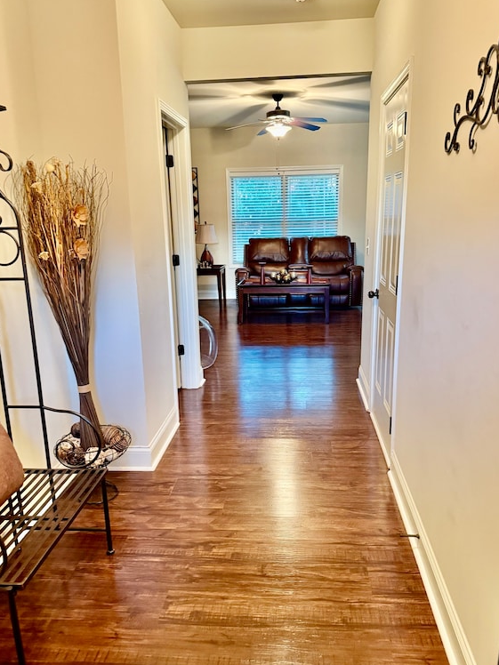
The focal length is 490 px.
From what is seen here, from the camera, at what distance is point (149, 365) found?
297cm

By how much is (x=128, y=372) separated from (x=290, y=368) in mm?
2321

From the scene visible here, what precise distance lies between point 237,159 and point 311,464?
6651mm

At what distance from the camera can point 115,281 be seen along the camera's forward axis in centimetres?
273

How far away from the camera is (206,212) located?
8674mm

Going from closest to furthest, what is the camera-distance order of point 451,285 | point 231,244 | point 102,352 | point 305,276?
point 451,285 < point 102,352 < point 305,276 < point 231,244

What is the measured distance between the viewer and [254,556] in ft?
7.11

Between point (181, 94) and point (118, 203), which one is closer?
point (118, 203)

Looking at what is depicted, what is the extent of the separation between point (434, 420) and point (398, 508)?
805 mm

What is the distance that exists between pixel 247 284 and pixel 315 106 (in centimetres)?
256

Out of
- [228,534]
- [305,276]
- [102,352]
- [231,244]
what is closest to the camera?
[228,534]

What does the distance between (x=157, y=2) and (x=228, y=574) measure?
322cm

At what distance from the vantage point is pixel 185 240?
402 centimetres

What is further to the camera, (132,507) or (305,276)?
(305,276)

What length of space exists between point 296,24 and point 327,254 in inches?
181

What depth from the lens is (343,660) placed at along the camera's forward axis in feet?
5.39

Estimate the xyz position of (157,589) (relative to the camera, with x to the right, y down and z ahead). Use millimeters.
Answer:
(-375, 1054, 1989)

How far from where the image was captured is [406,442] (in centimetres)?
247

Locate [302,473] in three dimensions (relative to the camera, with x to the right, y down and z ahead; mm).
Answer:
(314, 831, 2878)

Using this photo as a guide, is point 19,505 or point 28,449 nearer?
point 19,505

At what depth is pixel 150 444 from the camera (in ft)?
9.74

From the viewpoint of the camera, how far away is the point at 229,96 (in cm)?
592

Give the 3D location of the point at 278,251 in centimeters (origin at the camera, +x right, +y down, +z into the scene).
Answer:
(48, -133, 811)
